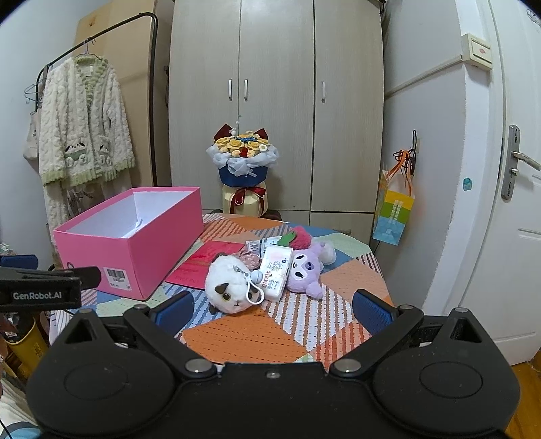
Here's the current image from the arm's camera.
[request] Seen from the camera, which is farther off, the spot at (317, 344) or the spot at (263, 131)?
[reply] the spot at (263, 131)
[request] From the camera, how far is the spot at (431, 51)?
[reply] 545 millimeters
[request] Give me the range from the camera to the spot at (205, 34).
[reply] 887 millimeters
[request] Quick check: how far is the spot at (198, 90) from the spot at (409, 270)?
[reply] 1189 millimeters
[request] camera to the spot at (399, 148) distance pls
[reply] 947 millimeters
